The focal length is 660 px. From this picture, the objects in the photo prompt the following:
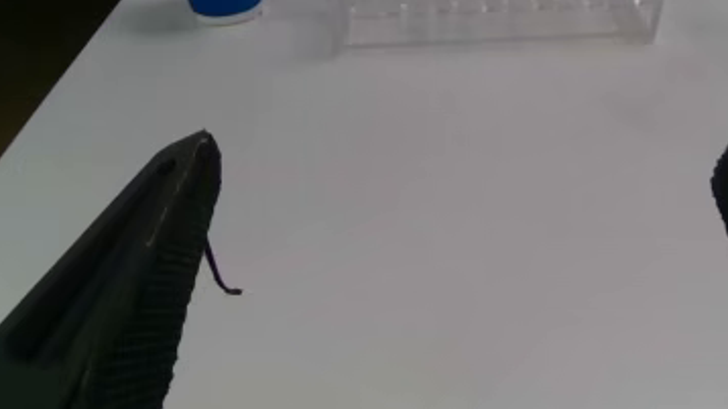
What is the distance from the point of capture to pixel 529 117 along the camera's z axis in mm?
409

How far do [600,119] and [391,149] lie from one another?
13.3cm

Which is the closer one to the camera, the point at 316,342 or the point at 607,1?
the point at 316,342

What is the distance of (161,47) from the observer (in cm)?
51.7

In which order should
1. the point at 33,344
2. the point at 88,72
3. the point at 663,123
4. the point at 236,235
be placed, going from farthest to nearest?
the point at 88,72 → the point at 663,123 → the point at 236,235 → the point at 33,344

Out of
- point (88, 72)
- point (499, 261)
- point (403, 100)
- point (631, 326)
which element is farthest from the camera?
point (88, 72)

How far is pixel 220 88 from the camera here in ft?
1.53

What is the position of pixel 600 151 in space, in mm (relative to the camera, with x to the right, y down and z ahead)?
(140, -31, 379)

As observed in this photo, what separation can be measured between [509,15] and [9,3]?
2.57 meters

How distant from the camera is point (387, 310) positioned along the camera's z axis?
1.019ft

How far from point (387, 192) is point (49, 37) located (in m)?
2.27

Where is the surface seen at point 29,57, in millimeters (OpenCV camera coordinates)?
(-1088, -480, 2189)

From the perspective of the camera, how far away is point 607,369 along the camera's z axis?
10.86 inches

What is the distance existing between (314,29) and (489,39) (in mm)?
139

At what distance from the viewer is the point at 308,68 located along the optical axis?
0.48 metres

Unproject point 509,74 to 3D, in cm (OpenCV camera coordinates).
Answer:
(10.1, -9.0, 44.8)

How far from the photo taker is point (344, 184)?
0.38 meters

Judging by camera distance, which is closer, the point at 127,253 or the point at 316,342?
the point at 127,253

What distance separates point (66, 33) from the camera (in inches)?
90.21

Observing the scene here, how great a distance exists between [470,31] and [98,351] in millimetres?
443

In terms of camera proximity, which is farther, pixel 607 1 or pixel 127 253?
pixel 607 1

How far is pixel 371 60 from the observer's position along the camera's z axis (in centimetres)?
47.8

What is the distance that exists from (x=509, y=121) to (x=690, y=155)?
4.25 inches
